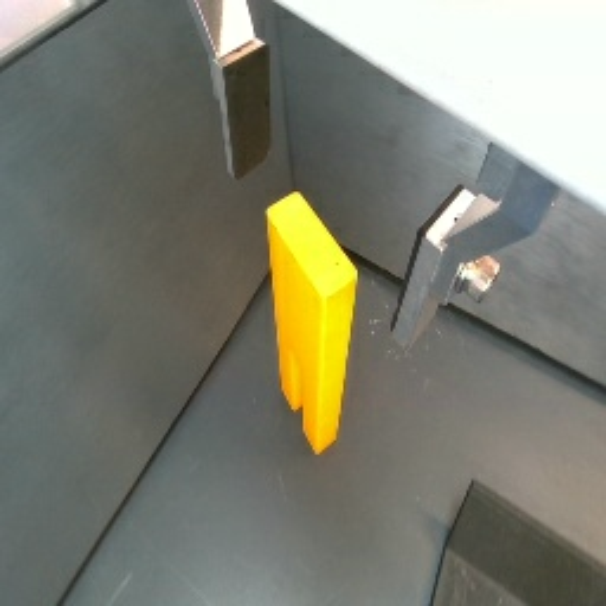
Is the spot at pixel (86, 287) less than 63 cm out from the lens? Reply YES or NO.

YES.

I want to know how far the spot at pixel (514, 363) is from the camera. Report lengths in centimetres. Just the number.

31.5

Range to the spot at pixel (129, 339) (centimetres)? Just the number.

27.3

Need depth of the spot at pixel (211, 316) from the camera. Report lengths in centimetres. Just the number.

31.5

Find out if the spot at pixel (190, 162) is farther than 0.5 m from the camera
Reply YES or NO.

NO.

